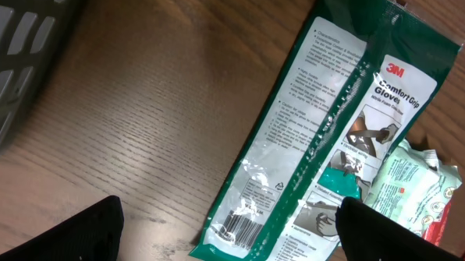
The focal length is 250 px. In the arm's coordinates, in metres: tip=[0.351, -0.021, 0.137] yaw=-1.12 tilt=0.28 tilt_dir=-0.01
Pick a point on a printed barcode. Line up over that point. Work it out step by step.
Printed barcode: pixel (240, 230)
Where the gripper would land: (207, 125)
Error right in the image: about 0.032 m
Error up in the image: about -0.104 m
Image right, in the arm's axes = (cos(yaw), sin(yaw)) = (cos(-1.12), sin(-1.12)) = (0.436, -0.900)
Image up, in the arm's axes = (-sin(yaw), cos(yaw)) = (0.900, 0.436)
Move = error right * image right + error up * image up = 0.032 * (0.436, -0.900) + (-0.104) * (0.900, 0.436) = (-0.080, -0.074) m
Target = tip + move = (0.351, -0.021) + (-0.080, -0.074) = (0.271, -0.095) m
Distance to move = sqrt((-0.080)^2 + (-0.074)^2) = 0.109 m
Lined up before the move (within 0.02 m)? 0.109 >= 0.02, so no
